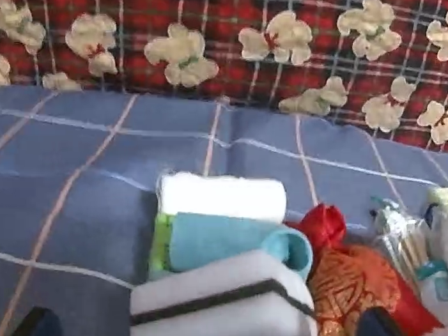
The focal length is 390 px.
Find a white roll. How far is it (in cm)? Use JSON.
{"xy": [181, 191], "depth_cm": 23.3}
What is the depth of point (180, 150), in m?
0.33
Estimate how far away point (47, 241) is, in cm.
21.3
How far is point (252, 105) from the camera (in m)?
0.43
